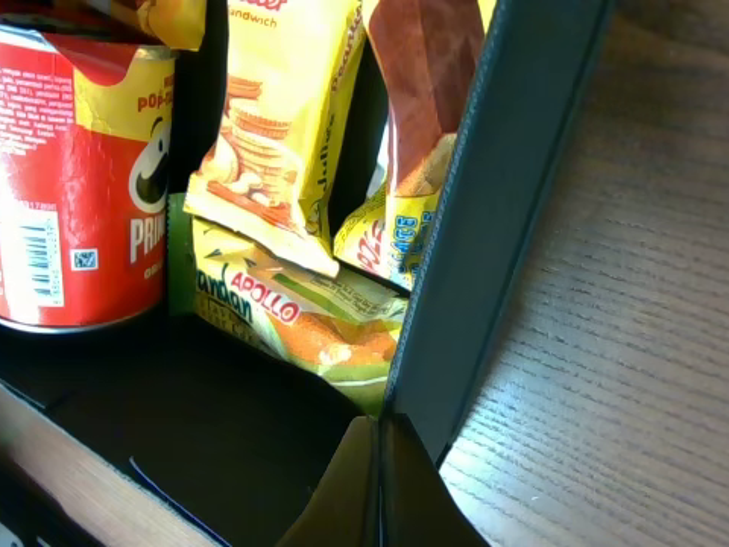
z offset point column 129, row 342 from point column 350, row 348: 4.2 centimeters
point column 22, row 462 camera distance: 39.4 centimeters
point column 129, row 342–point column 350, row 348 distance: 10.0 centimeters
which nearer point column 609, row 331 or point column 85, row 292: point column 609, row 331
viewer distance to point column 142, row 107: 15.8 centimeters
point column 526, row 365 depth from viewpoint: 16.2 centimeters
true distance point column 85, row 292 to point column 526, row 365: 15.6 centimeters
